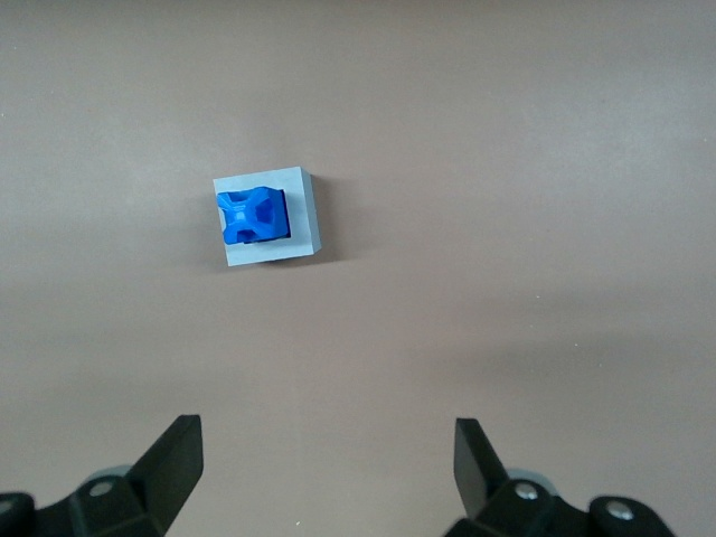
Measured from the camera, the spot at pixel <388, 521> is 567mm away.
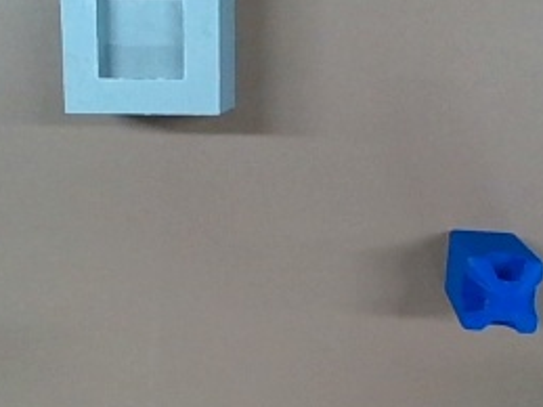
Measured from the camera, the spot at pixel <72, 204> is 563mm away.
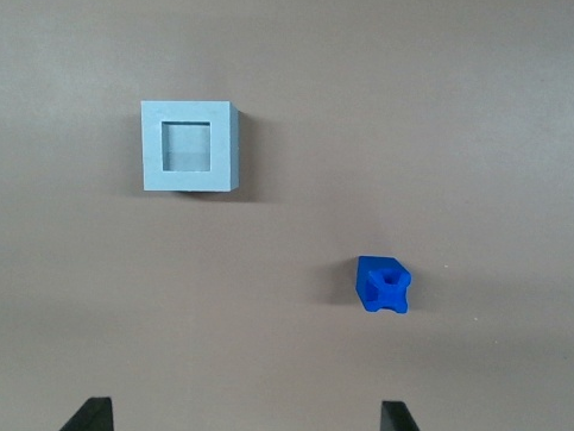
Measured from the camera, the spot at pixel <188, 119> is 465mm away.
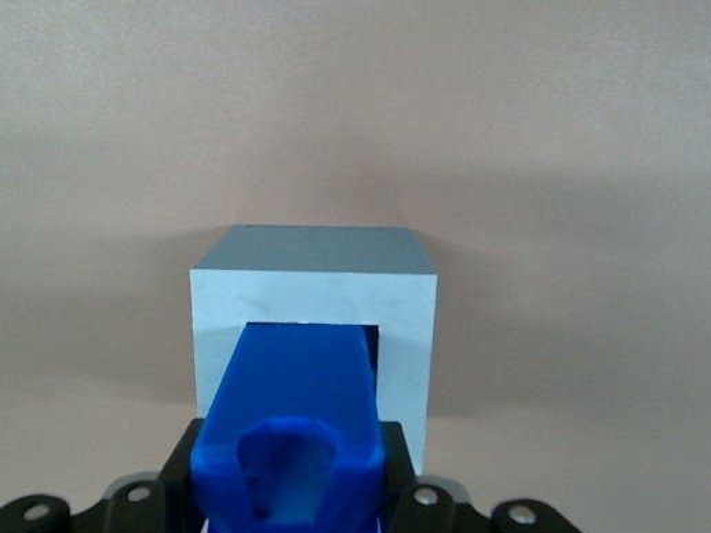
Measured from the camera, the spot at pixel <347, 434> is 130mm away.
